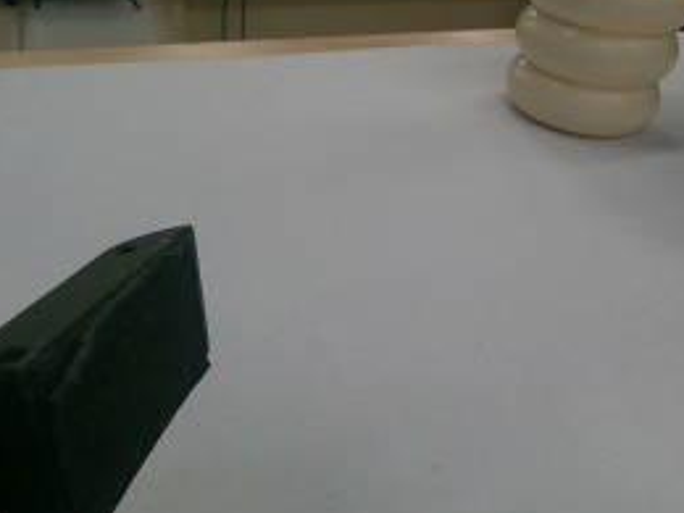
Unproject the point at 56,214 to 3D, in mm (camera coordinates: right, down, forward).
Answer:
(-119, -18, 259)

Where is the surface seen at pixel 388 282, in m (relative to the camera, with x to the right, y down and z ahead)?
(0.019, 0.010, 0.228)

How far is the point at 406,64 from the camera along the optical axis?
1.445ft

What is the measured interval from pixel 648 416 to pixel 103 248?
0.694 feet

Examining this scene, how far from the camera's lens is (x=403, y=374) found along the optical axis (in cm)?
19.1

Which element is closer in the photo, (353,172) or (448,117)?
(353,172)

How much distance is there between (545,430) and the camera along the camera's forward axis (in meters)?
0.17

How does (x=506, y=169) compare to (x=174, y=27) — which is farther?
(x=174, y=27)

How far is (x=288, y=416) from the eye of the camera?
17.8 centimetres

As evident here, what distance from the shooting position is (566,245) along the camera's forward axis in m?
0.25

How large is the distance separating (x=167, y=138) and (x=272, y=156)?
0.06 m

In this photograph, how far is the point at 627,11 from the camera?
297mm

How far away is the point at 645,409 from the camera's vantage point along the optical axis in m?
0.18

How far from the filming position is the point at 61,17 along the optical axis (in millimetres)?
2788

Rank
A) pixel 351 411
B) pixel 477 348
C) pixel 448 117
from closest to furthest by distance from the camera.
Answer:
pixel 351 411, pixel 477 348, pixel 448 117

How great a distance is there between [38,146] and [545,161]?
0.27 meters

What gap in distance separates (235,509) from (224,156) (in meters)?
0.19

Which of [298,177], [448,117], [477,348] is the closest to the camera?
[477,348]

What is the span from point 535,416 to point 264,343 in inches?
3.68

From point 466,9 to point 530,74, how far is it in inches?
56.69

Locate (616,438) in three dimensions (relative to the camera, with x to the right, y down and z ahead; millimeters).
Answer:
(86, 57, 171)

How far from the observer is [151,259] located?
0.08 metres

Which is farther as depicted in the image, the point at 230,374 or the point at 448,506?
the point at 230,374
